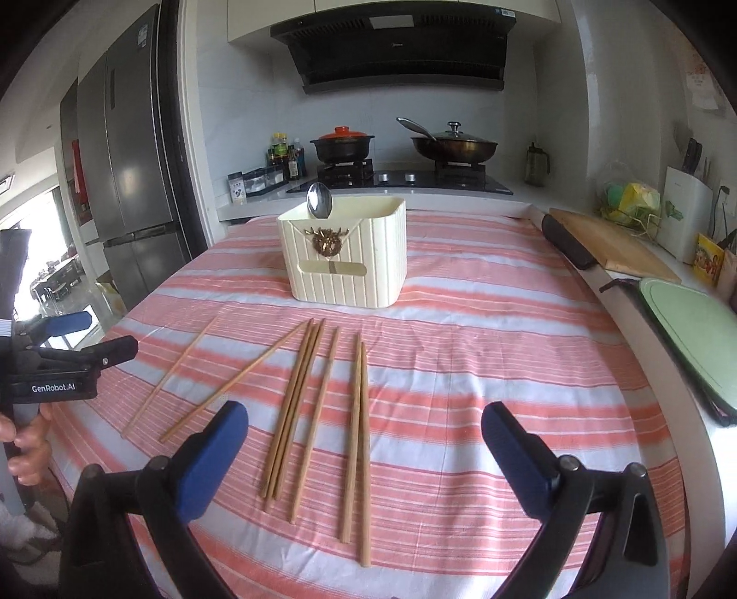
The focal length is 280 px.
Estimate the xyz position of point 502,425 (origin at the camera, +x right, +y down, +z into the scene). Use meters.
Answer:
(0.050, 0.038, 0.088)

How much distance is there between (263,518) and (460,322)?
0.973 feet

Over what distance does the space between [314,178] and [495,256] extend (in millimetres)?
964

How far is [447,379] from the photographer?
10.41 inches

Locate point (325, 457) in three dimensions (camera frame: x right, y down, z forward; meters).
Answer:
(-0.031, 0.112, 0.208)

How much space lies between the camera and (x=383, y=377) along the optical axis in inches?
10.89

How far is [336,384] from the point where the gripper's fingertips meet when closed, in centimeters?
14.9

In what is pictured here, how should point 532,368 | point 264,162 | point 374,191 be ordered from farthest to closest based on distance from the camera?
point 264,162 → point 374,191 → point 532,368

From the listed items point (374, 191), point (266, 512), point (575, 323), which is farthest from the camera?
point (374, 191)

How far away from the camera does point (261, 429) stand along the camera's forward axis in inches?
9.12

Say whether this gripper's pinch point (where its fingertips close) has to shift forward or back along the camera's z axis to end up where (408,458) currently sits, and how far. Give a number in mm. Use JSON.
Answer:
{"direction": "forward", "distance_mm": 74}

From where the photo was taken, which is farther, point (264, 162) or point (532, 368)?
point (264, 162)

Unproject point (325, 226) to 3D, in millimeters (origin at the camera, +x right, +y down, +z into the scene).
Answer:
(-45, -109, 320)

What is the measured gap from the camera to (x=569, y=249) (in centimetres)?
42.6

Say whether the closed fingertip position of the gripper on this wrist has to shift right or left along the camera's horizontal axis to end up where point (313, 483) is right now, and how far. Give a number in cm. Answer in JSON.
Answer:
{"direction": "left", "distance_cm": 3.9}

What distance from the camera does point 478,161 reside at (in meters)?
0.794

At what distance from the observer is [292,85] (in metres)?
0.991

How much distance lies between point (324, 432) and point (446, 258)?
1.176 ft

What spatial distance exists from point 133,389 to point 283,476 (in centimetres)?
24.8

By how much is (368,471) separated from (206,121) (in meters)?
1.075

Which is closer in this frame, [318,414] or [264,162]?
[318,414]

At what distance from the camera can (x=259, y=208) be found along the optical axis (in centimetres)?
82.5

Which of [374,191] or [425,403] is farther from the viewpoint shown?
[374,191]

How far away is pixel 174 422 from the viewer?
0.233 meters

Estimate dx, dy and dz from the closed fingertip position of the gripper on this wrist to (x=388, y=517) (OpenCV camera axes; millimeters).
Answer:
(16, 104, 34)

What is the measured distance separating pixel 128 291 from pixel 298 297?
57.52 inches

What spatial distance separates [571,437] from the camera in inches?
7.35
